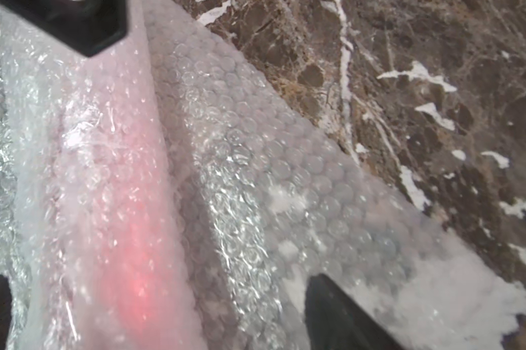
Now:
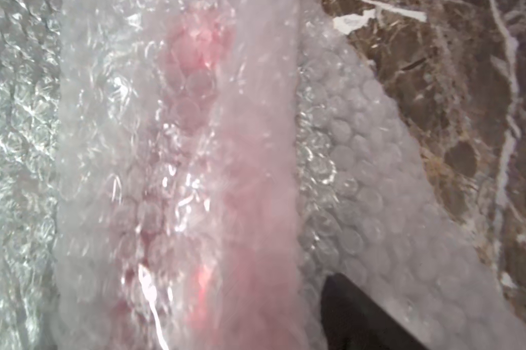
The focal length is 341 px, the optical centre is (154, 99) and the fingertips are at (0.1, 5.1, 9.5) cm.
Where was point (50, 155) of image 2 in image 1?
[16, 161]
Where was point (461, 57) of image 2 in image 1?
[299, 10]
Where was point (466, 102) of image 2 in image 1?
[308, 38]
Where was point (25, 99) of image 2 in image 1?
out of view
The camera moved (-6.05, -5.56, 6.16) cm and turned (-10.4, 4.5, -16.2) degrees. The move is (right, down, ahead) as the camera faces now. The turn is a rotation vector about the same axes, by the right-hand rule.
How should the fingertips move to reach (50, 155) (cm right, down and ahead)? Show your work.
Same point in image 1: (16, 161)
Lens distortion: small
Corrected for the turn = (16, 161) rotated by (10.4, -4.5, 16.2) degrees = (-19, 54)
Parallax in y = 54 − 155 = -101 px
Pixels from centre = 54 − 99 = -45 px
Depth = (focal length × move down − pixels from centre × move ahead) ÷ parallax = (341 × (-5.56) − (-45) × 6.16) ÷ (-101) = (-1895.96 − (-277.2)) ÷ (-101) = -1618.76 ÷ (-101) = 16.0 cm
Right of the camera = (x − centre x) × depth ÷ focal length = (50 − 154) × 16.0 ÷ 341 = -4.9 cm
Down from the camera = (y − centre y) × depth ÷ focal length = (155 − 99) × 16.0 ÷ 341 = 2.6 cm
From the fingertips = (right, down, depth) − fingertips = (-4.9, 2.6, 16.0) − (0.1, 5.1, 9.5) = (-5.0, -2.5, 6.5) cm
If I closed now, would that point be between the fingertips? no
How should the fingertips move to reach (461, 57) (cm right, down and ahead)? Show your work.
Same point in image 1: (299, 10)
Lens distortion: small
Corrected for the turn = (299, 10) rotated by (10.4, -4.5, 16.2) degrees = (303, -12)
Parallax in x = 303 − 461 = -158 px
Pixels from centre = 303 − 154 = 149 px
Depth = (focal length × move right − pixels from centre × move ahead) ÷ parallax = (341 × (-6.05) − 149 × 6.16) ÷ (-158) = (-2063.05 − 917.84) ÷ (-158) = -2980.89 ÷ (-158) = 18.9 cm
Right of the camera ≈ 17.1 cm
Down from the camera ≈ -2.2 cm
From the fingertips = (right, down, depth) − fingertips = (17.1, -2.2, 18.9) − (0.1, 5.1, 9.5) = (17.0, -7.3, 9.4) cm
If I closed now, would that point be between the fingertips? no
